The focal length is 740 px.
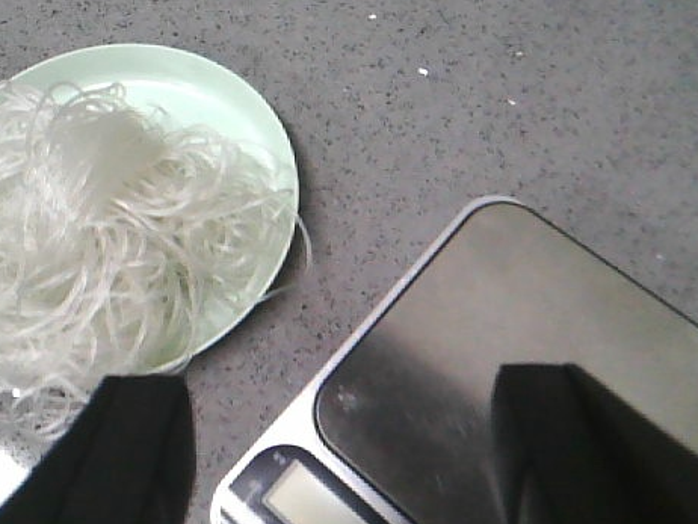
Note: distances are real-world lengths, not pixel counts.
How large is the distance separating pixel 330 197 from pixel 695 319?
18.6 cm

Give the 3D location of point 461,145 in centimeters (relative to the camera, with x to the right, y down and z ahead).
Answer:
(6.0, -6.2, 39.8)

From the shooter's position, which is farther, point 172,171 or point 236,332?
point 236,332

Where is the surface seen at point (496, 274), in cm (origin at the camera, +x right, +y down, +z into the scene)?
(6.5, 0.5, 33.2)

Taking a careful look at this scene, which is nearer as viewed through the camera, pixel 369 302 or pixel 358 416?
pixel 358 416

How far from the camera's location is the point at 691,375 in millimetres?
318

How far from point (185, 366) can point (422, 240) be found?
0.431 ft

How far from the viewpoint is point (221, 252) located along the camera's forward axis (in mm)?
342

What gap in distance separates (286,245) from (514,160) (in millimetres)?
134

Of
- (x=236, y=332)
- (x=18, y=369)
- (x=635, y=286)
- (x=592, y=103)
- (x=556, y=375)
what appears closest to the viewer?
(x=556, y=375)

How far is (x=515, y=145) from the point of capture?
1.310 feet

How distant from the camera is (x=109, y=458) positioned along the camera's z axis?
0.294ft

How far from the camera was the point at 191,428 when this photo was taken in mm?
109

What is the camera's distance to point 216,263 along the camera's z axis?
34.1cm

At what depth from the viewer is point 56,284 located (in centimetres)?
30.7

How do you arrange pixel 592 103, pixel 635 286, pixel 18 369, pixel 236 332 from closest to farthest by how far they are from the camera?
1. pixel 18 369
2. pixel 635 286
3. pixel 236 332
4. pixel 592 103

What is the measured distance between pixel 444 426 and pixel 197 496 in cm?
11.3

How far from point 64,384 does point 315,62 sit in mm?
220

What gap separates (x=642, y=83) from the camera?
41.6cm

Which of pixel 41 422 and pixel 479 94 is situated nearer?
pixel 41 422

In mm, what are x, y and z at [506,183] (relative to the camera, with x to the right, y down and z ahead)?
(82, -41, 390)

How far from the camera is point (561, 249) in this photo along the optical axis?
33.6 centimetres

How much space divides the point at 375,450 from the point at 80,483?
0.229 metres
